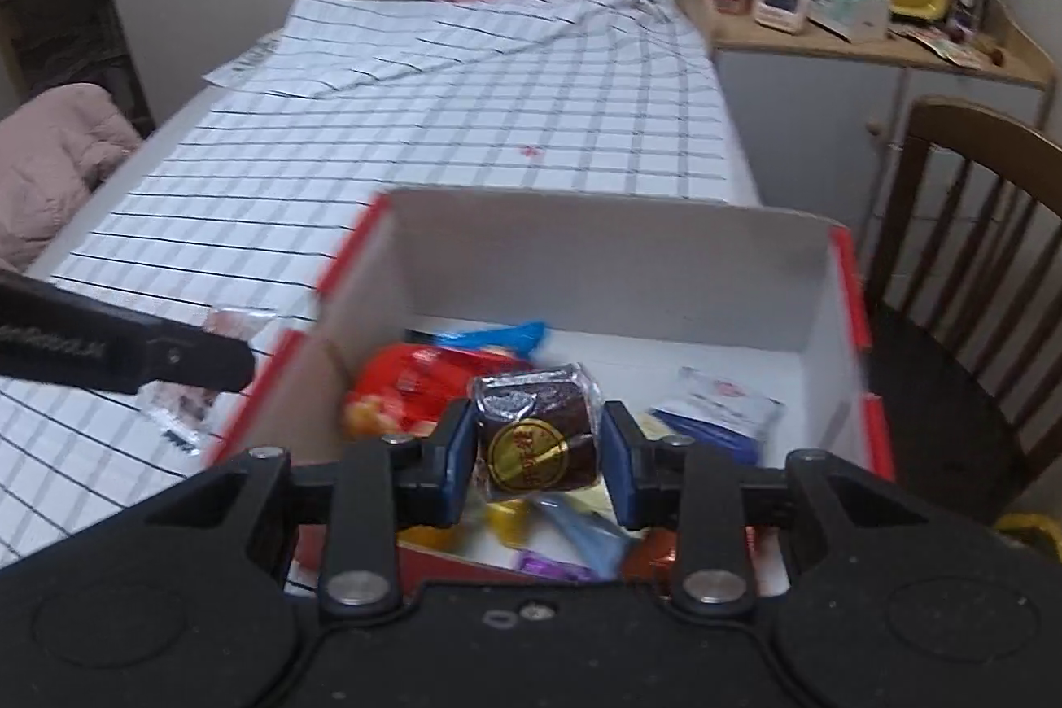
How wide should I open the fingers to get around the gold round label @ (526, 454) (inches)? 0.7
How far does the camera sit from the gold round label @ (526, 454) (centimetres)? 13.3
